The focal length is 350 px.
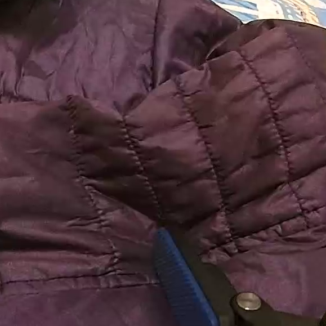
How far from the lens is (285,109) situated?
112mm

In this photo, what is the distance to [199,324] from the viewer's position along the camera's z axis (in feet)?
0.252

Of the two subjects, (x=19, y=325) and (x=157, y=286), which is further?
(x=157, y=286)

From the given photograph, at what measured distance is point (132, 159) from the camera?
0.103 m

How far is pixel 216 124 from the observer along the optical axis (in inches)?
4.33

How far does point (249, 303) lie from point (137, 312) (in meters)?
0.034

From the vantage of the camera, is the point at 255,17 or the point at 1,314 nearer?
the point at 1,314

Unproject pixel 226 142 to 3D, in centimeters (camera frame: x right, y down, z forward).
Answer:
(2.0, -0.6, 11.0)

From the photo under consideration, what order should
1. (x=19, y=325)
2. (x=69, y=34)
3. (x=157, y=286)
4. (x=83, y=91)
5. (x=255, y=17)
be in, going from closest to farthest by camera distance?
(x=19, y=325) → (x=157, y=286) → (x=83, y=91) → (x=69, y=34) → (x=255, y=17)

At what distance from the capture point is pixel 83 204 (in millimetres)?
102

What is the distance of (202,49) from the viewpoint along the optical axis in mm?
160

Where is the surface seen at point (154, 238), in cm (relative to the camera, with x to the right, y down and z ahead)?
(-0.2, 2.4, 10.8)

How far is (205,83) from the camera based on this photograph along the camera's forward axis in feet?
0.372

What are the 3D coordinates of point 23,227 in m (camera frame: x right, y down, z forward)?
(-0.040, 0.019, 0.093)

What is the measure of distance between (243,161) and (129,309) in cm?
5.7

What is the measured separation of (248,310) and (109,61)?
0.110 metres

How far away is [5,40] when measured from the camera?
0.145 metres

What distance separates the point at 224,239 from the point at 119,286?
3.8cm

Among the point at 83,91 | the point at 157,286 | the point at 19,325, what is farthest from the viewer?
the point at 83,91

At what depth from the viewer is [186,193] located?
0.109 m

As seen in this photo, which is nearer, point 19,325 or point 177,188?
point 19,325

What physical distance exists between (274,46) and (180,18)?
0.061 m
